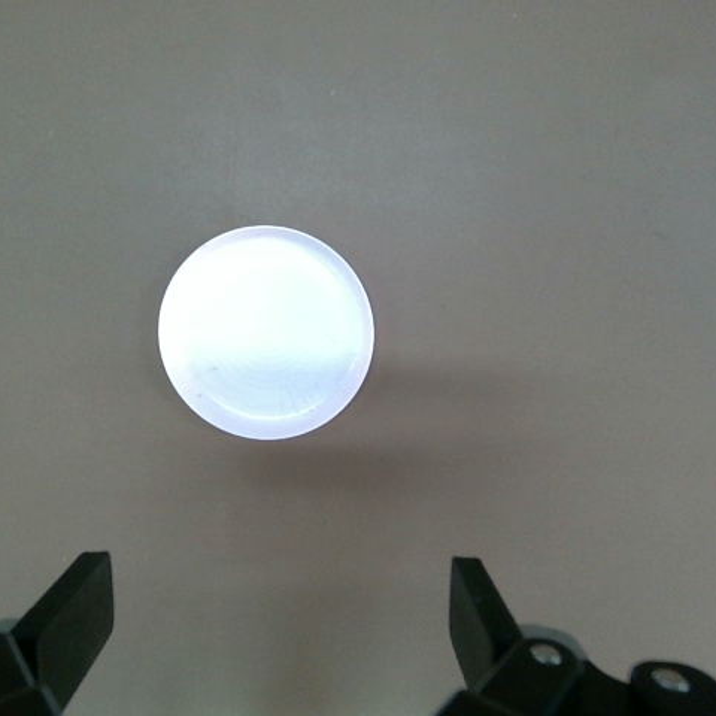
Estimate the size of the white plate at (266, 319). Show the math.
Physical size ≈ 18.6 cm
Opposite edges: (158, 333), (373, 333)
Apparent size = 373 - 158 = 215 px
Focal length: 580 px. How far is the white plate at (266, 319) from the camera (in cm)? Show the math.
Depth = focal length * physical size / apparent size = 580 * 18.6 / 215 = 50.2 cm
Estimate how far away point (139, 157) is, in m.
0.489
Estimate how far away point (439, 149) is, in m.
0.486
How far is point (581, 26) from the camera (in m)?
0.468
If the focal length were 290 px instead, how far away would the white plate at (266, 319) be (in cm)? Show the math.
Depth = focal length * physical size / apparent size = 290 * 18.6 / 215 = 25.1 cm
